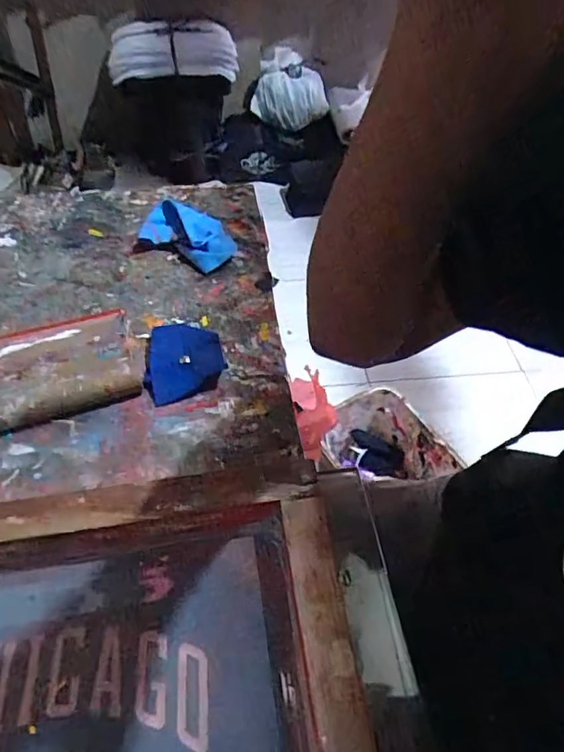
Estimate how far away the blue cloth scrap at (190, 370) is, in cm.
47.6
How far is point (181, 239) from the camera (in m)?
0.566
